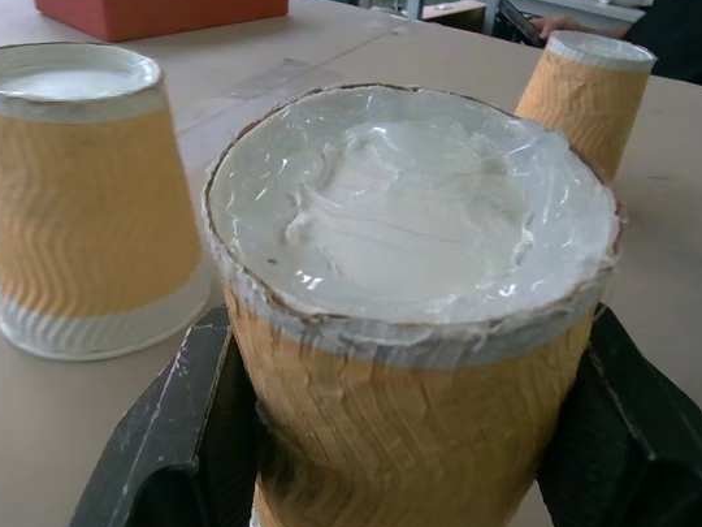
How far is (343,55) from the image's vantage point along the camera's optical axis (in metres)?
0.479

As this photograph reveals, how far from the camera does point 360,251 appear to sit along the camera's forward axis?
6.5 centimetres

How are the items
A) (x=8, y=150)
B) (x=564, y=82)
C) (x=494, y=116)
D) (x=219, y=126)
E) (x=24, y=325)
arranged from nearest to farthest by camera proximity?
1. (x=494, y=116)
2. (x=8, y=150)
3. (x=24, y=325)
4. (x=564, y=82)
5. (x=219, y=126)

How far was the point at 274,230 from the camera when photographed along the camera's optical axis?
6.6cm

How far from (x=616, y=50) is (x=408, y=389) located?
263 mm

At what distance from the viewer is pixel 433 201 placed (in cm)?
7.3

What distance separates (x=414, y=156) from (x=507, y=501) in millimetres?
54

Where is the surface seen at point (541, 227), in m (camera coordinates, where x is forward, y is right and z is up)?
(0.069, 0.025, 0.005)

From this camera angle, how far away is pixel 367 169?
7.7 centimetres

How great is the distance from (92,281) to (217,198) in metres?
0.110

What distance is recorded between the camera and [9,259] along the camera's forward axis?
15.4cm

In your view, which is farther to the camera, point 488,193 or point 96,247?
point 96,247

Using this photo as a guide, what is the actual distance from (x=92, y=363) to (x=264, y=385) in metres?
0.125

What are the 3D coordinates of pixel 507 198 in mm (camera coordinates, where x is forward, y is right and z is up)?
(74, 22, 9)

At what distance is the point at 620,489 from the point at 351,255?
4.2 centimetres

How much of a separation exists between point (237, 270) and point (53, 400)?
4.99 inches

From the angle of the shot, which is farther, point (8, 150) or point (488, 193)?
point (8, 150)

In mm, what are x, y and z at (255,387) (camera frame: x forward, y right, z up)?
(69, -13, -17)

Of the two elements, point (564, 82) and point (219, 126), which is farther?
point (219, 126)

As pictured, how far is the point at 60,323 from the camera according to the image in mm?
161

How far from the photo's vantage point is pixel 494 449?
0.063m

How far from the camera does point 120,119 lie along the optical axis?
146mm

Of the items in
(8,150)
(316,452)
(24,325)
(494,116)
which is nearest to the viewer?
(316,452)
